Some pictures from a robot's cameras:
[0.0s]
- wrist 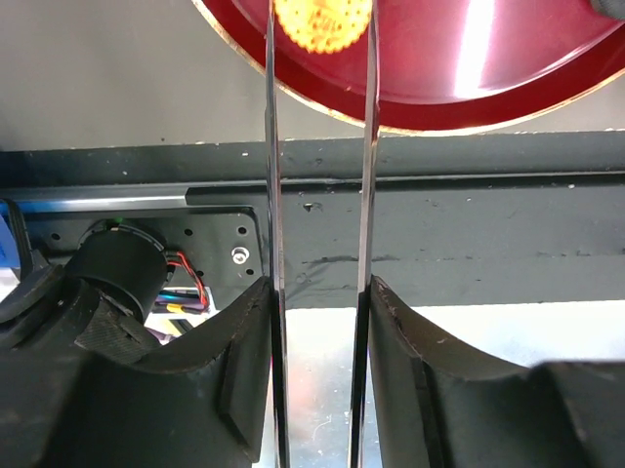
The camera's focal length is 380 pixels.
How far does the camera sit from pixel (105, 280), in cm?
23.6 cm or so.
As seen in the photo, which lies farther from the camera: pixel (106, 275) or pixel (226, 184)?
Pixel (226, 184), it's more distant.
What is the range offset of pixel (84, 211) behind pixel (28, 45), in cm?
About 6.7 cm further away.
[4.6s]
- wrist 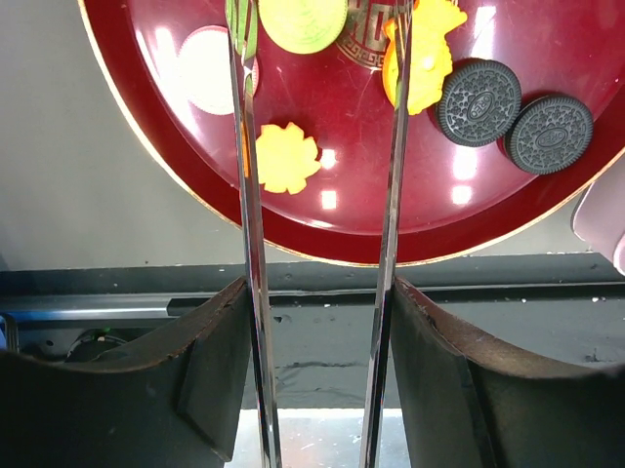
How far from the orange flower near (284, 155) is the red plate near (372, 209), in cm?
7.1 cm or so.
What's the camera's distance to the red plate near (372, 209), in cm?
25.4 cm, roughly.
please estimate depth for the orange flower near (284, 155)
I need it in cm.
That's 22.2 cm.
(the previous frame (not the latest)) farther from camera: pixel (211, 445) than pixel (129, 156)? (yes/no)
No
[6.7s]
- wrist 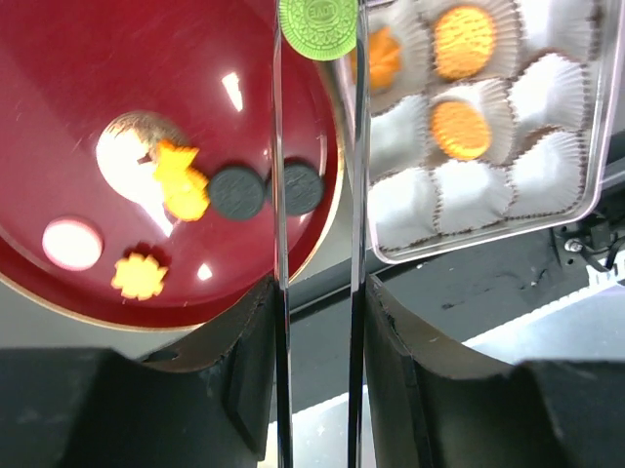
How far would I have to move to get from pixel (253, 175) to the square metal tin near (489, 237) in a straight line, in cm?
19.6 cm
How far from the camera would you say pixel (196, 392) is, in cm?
About 5.3 cm.
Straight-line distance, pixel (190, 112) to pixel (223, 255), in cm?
About 12.4 cm, straight-line.
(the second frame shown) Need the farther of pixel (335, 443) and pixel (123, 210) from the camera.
Pixel (335, 443).
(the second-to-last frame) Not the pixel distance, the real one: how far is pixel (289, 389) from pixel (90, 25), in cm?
approx 29.2 cm
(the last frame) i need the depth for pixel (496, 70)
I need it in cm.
27.6 cm.
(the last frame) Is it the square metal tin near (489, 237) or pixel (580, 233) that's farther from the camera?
Pixel (580, 233) is more distant.
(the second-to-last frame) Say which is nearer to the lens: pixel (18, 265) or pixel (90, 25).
I'd say pixel (90, 25).
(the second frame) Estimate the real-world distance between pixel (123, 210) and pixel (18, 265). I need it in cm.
~10.3 cm
